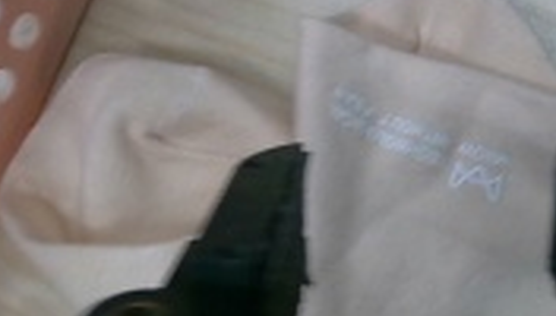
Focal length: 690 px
Input: Does the top sock at x=447, y=254 or the spot at x=121, y=311 sit farther from the camera?
A: the spot at x=121, y=311
B: the top sock at x=447, y=254
Output: B: the top sock at x=447, y=254
Input: How far from the camera would you say the spot at x=229, y=7 is?
A: 19.2 cm
B: 11.3 cm
Output: A: 19.2 cm
Input: How distant is the top sock at x=447, y=254 from the spot at x=229, y=7?
A: 16.3 cm
B: 8.9 cm
Output: B: 8.9 cm
Input: Find the distance between the spot at x=349, y=150 and the camera.
A: 16.8 cm
B: 11.0 cm
Output: A: 16.8 cm
Input: Depth reading at the spot at x=510, y=156?
A: 16.0 cm
B: 30.6 cm
Output: A: 16.0 cm
